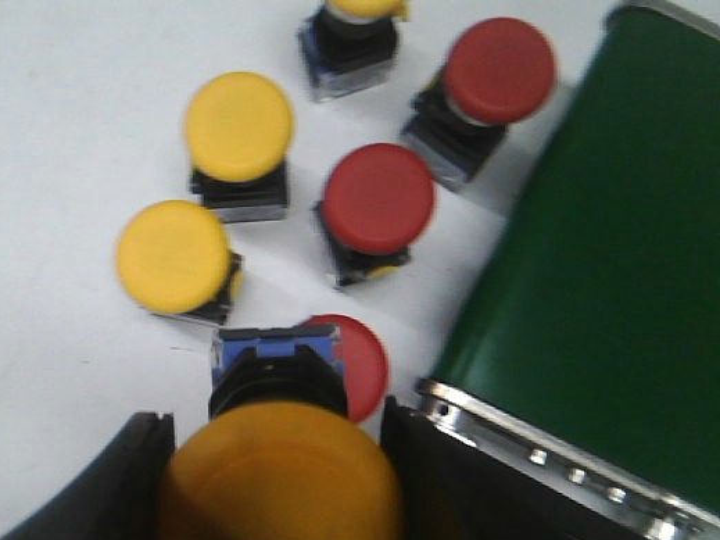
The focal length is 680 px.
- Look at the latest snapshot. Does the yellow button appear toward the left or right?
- left
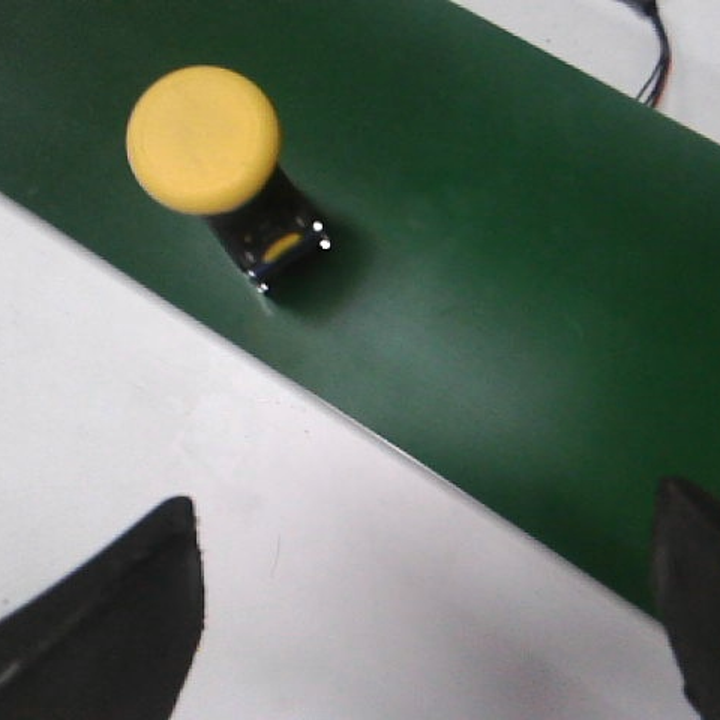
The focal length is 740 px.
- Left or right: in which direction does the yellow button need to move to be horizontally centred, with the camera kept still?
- right
